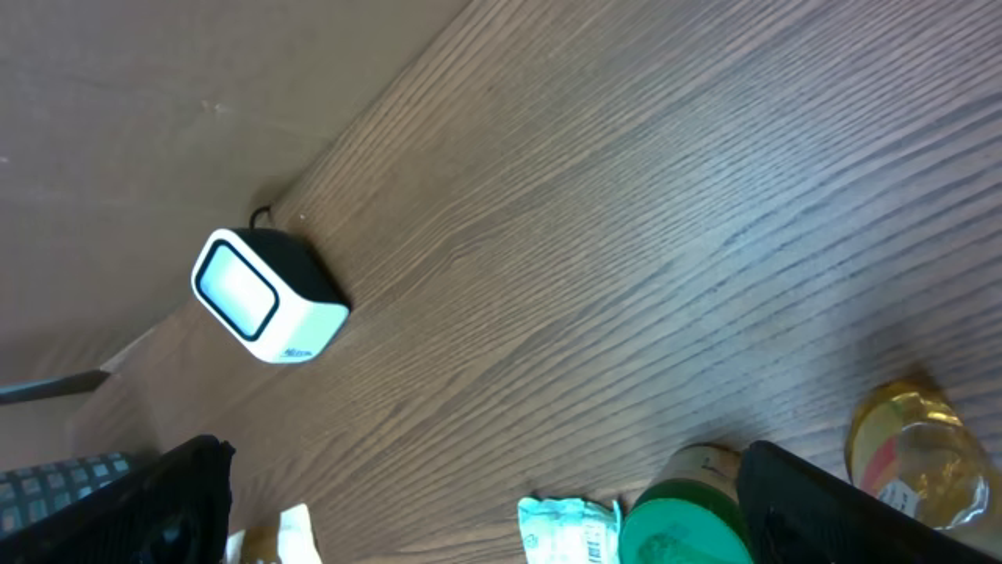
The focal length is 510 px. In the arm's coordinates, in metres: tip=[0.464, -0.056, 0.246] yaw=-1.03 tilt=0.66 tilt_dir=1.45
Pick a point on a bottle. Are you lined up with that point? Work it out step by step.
Bottle: pixel (916, 459)
Going straight down, the gripper lands at: (716, 325)
Offset right in the image ≈ 0.087 m
Offset up in the image ≈ -0.041 m
Image right, in the arm's axes = (cos(yaw), sin(yaw)) = (cos(-1.03), sin(-1.03)) = (0.515, -0.857)
Image up, in the arm's axes = (-sin(yaw), cos(yaw)) = (0.857, 0.515)
Move = offset right × image right + offset up × image up = 0.087 × (0.515, -0.857) + (-0.041) × (0.857, 0.515) = (0.010, -0.096) m
New position = tip + move = (0.464, -0.056) + (0.010, -0.096) = (0.474, -0.152) m
Length of the move = √(0.010² + (-0.096)²) = 0.097 m
Lined up (within 0.02 m)? 0.097 ≥ 0.02, so no
